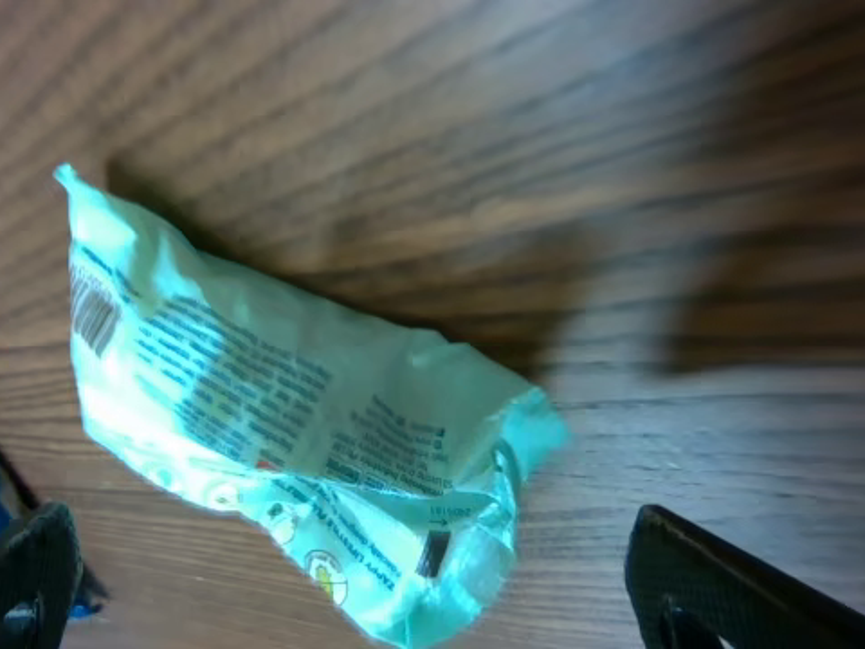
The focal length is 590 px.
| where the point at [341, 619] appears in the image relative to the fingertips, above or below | below |
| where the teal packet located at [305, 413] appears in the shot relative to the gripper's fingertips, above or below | above |
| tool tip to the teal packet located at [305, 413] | 27 mm |
